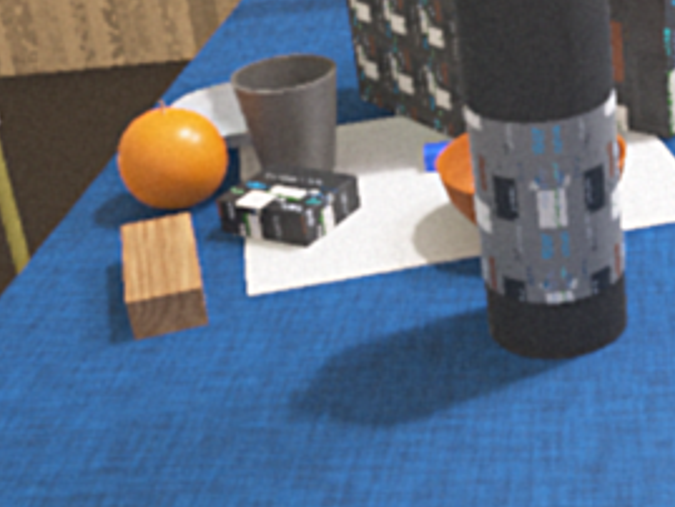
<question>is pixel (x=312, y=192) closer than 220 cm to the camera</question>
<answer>yes</answer>
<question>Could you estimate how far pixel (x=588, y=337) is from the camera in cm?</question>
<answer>I'd say 81.5 cm.</answer>
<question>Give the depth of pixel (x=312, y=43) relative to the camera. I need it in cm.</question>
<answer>141.3 cm or so.</answer>
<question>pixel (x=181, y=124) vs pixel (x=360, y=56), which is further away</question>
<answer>Pixel (x=360, y=56), it's more distant.</answer>
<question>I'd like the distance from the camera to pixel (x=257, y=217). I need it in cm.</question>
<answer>Maybe 101.1 cm.</answer>
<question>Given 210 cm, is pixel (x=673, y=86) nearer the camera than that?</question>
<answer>yes</answer>
